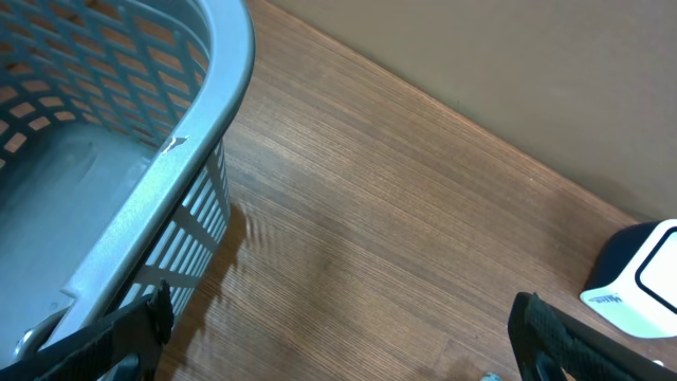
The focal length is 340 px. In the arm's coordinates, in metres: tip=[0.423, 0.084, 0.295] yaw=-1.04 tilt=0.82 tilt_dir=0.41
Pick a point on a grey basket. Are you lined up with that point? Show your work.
Grey basket: at (126, 159)
Going straight down, the gripper lands at: (299, 316)
Error right in the picture ≈ -0.207 m
Error up in the picture ≈ 0.165 m
Picture right, in the arm's axes = (cos(yaw), sin(yaw)) = (cos(-1.04), sin(-1.04)) = (0.506, -0.862)
Picture up, in the arm's axes = (-sin(yaw), cos(yaw)) = (0.862, 0.506)
Move = error right × picture right + error up × picture up = -0.207 × (0.506, -0.862) + 0.165 × (0.862, 0.506) = (0.037, 0.262) m
Target = tip + move = (0.423, 0.084) + (0.037, 0.262) = (0.460, 0.346) m
Length of the move = √(0.037² + 0.262²) = 0.265 m
Lined up (within 0.02 m)? 0.265 ≥ 0.02, so no
